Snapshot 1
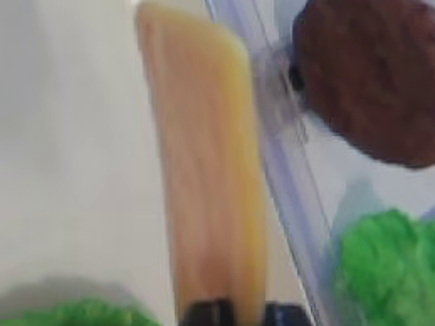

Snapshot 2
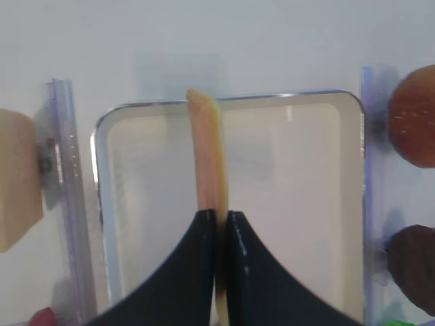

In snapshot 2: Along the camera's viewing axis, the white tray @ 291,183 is 34 centimetres out.
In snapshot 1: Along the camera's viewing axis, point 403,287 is 40 centimetres out.
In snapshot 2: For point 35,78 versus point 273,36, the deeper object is point 273,36.
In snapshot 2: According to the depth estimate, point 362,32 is 34 centimetres from the camera.
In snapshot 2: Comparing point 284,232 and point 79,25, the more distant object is point 284,232.
